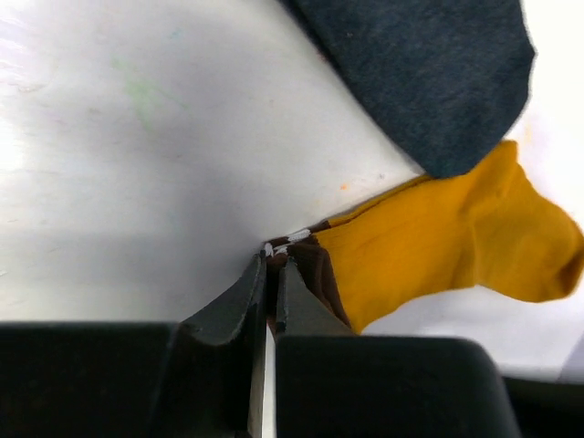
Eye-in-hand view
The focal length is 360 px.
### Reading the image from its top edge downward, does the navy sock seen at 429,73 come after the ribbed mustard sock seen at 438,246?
no

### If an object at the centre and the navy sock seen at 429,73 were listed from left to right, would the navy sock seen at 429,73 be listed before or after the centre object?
after

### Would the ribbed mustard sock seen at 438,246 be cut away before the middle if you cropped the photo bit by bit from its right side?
yes

